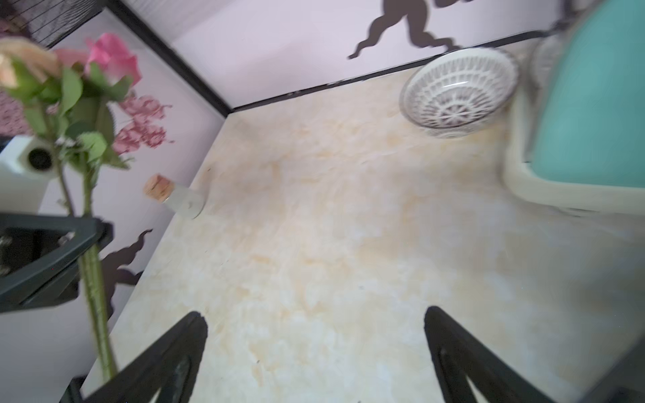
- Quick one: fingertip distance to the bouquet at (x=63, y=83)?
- The bouquet at (x=63, y=83) is 32cm away.
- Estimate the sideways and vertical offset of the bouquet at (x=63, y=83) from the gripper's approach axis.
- It's 25cm left and 8cm up in the gripper's frame.
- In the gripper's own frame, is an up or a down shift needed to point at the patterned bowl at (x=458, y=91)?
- The gripper should go up.
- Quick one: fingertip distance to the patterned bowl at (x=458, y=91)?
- The patterned bowl at (x=458, y=91) is 33cm away.
